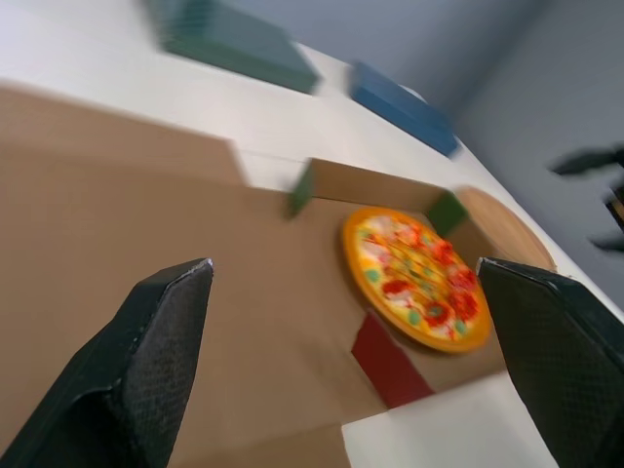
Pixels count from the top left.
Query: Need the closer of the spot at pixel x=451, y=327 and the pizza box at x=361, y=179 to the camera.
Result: The spot at pixel x=451, y=327 sits closer.
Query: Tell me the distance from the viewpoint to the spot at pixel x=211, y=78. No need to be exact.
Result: The spot at pixel x=211, y=78 sits about 0.47 metres away.
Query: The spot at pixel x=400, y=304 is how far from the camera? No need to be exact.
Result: Estimated at 0.33 metres.
